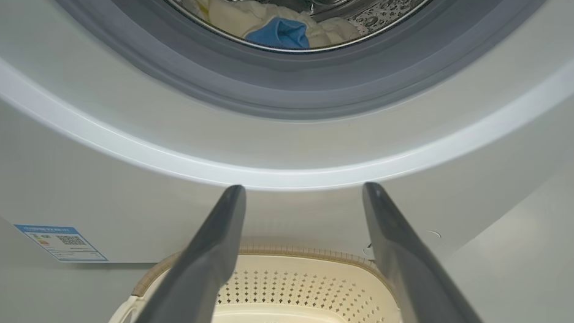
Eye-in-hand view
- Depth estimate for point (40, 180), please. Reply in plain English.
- I'd estimate 20.4 centimeters.
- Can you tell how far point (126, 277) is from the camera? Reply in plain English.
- Around 38.9 centimeters.
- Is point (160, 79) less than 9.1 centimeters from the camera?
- No
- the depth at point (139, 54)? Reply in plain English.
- 15.5 centimeters, roughly.
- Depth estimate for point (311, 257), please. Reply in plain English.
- Roughly 30.0 centimeters from the viewpoint.
